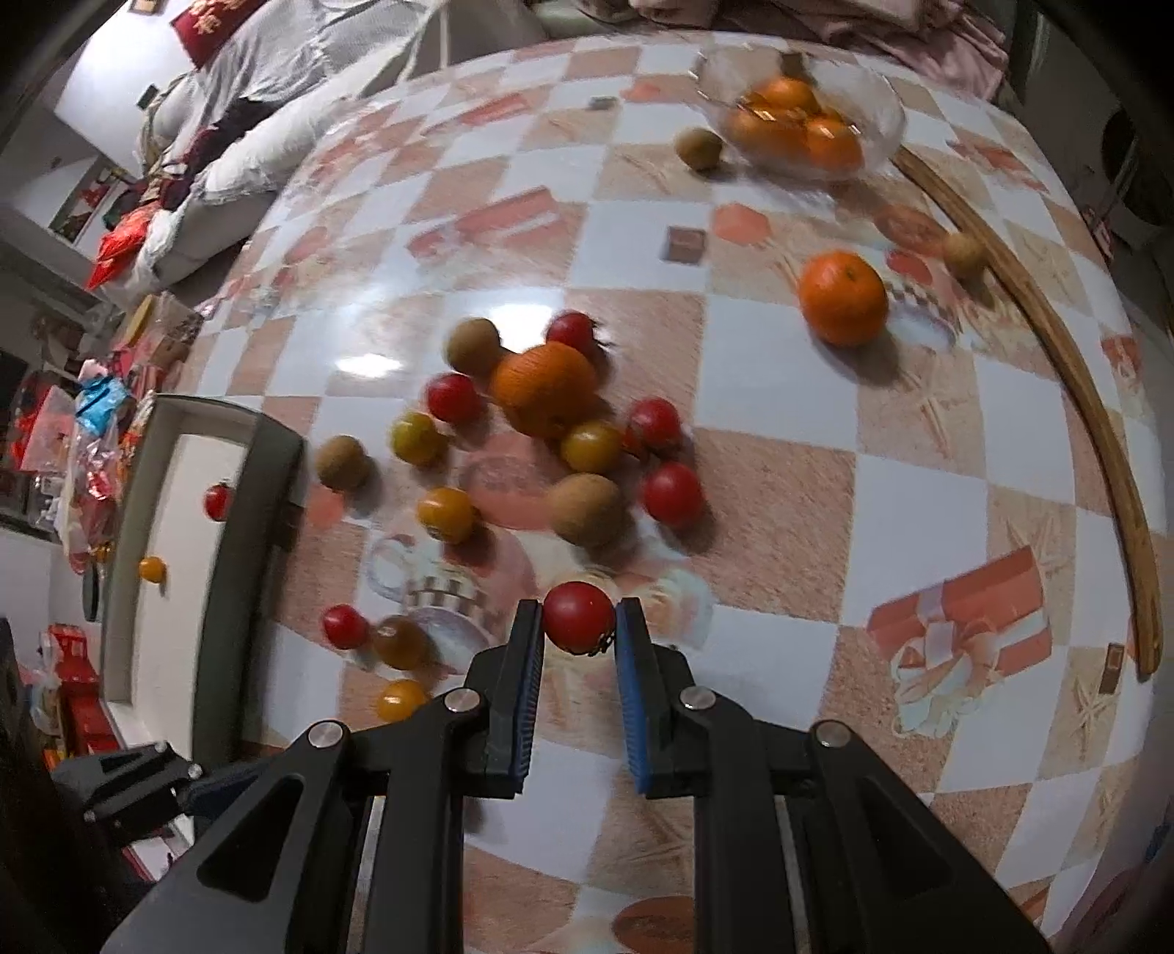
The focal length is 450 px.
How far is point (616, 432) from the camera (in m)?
0.155
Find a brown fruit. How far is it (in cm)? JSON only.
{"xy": [585, 505], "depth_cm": 14.8}
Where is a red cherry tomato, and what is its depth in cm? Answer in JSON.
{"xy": [577, 610], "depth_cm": 11.5}
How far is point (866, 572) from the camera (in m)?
0.136
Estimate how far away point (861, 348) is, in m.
0.153
